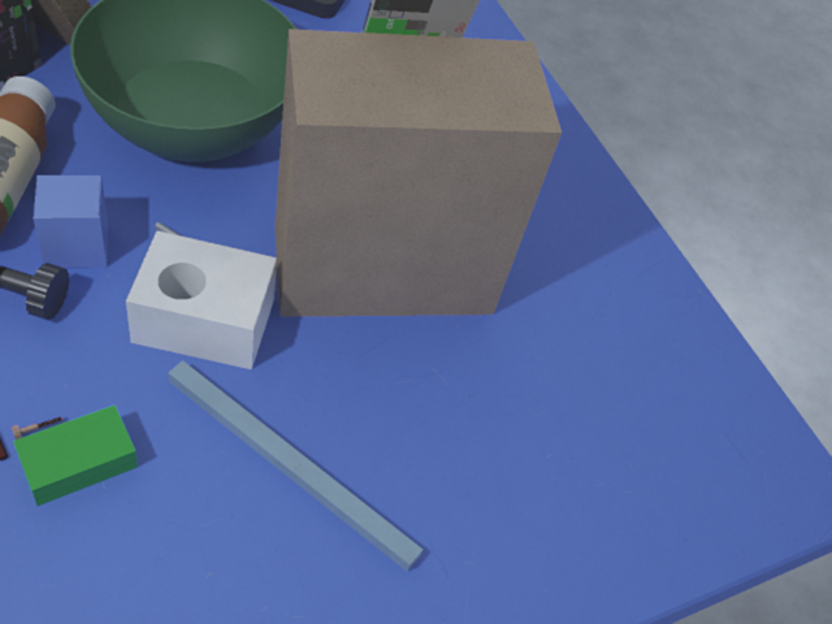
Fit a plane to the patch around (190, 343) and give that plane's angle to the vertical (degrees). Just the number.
0
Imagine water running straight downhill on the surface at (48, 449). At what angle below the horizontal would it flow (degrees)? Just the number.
0
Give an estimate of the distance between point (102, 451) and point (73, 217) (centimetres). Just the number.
12.8
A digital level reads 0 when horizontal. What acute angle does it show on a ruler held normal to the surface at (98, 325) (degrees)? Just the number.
90
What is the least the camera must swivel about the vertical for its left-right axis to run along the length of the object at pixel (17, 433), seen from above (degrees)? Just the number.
28
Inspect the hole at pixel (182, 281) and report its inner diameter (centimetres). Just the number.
2.4
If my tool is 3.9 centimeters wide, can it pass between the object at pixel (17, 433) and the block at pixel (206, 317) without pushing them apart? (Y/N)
Y
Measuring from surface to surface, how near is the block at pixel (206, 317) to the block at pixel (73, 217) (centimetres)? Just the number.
2.9
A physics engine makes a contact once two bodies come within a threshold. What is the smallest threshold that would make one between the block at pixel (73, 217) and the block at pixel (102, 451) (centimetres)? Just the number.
10.0
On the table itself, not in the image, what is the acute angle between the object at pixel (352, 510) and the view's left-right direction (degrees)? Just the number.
37
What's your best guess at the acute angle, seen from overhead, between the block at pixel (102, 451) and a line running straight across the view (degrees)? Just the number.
30
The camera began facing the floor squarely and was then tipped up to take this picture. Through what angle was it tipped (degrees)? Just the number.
38
